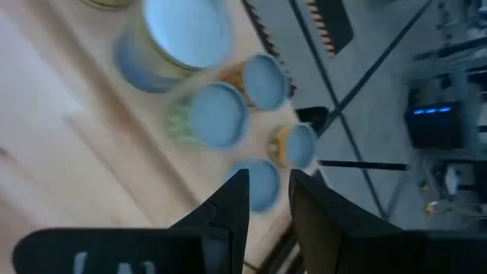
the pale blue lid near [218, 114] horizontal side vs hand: Left.
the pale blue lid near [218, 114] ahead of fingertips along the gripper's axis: 13.2 cm.
